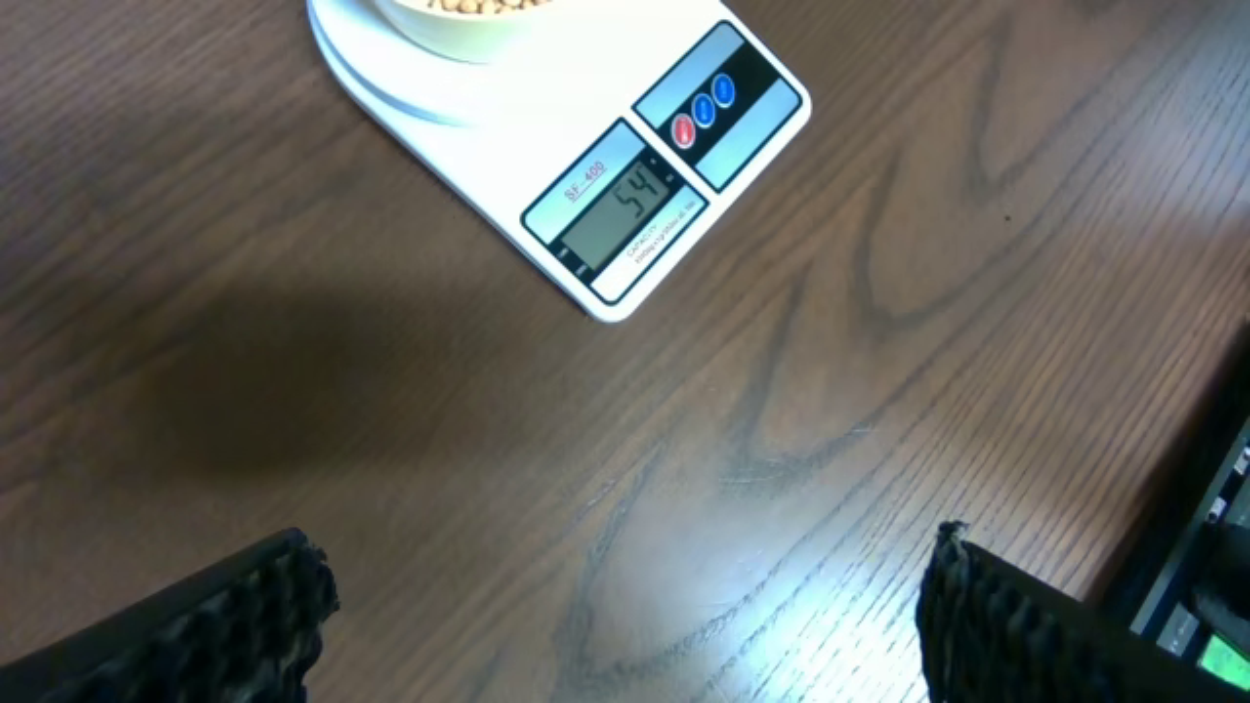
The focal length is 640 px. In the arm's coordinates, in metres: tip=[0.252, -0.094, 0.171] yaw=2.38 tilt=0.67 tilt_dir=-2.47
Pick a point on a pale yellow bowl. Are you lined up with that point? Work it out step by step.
Pale yellow bowl: at (471, 38)
Going straight down, the gripper lands at: (580, 520)
Offset right in the picture ≈ -0.048 m
Offset up in the picture ≈ 0.177 m
Picture right, in the arm's axes = (cos(yaw), sin(yaw)) = (cos(2.38), sin(2.38)) = (-0.724, 0.690)
Picture up, in the arm's axes = (-sin(yaw), cos(yaw)) = (-0.690, -0.724)
Move = offset right × picture right + offset up × picture up = -0.048 × (-0.724, 0.690) + 0.177 × (-0.690, -0.724) = (-0.087, -0.161) m
Goal = tip + move = (0.252, -0.094) + (-0.087, -0.161) = (0.165, -0.255) m
Length of the move = √((-0.087)² + (-0.161)²) = 0.183 m
Lined up (within 0.02 m)? 0.183 ≥ 0.02, so no
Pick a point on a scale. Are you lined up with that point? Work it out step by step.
Scale: at (600, 137)
Going straight down, the gripper lands at: (580, 520)
Offset right in the picture ≈ 0.003 m
Offset up in the picture ≈ 0.163 m
Picture right, in the arm's axes = (cos(yaw), sin(yaw)) = (cos(2.38), sin(2.38)) = (-0.724, 0.690)
Picture up, in the arm's axes = (-sin(yaw), cos(yaw)) = (-0.690, -0.724)
Move = offset right × picture right + offset up × picture up = 0.003 × (-0.724, 0.690) + 0.163 × (-0.690, -0.724) = (-0.115, -0.116) m
Goal = tip + move = (0.252, -0.094) + (-0.115, -0.116) = (0.137, -0.210) m
Length of the move = √((-0.115)² + (-0.116)²) = 0.163 m
Lined up (within 0.02 m)? 0.163 ≥ 0.02, so no
